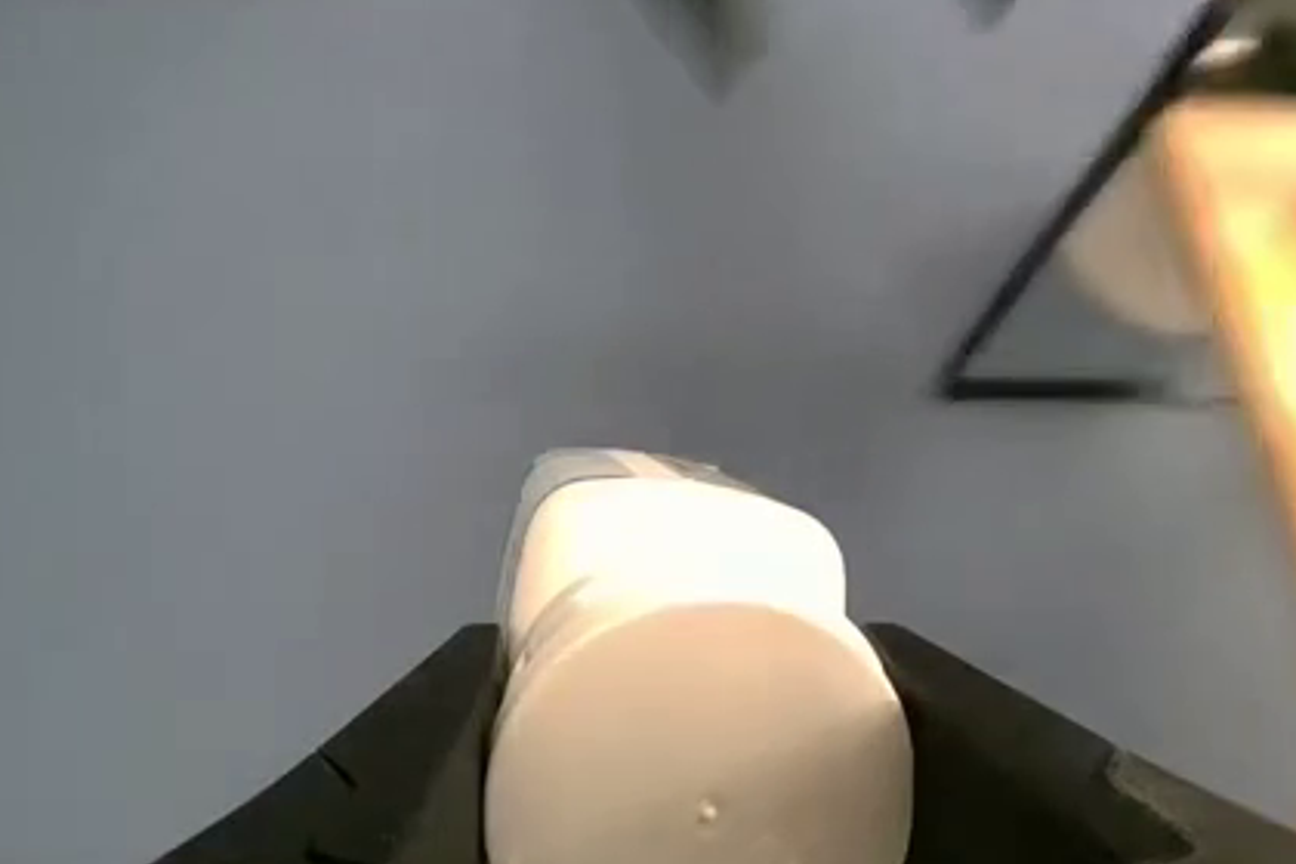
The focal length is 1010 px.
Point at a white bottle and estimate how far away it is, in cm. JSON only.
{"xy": [698, 794], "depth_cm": 8.5}
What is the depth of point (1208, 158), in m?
0.262
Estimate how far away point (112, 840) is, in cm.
29.7
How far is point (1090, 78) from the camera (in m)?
0.498
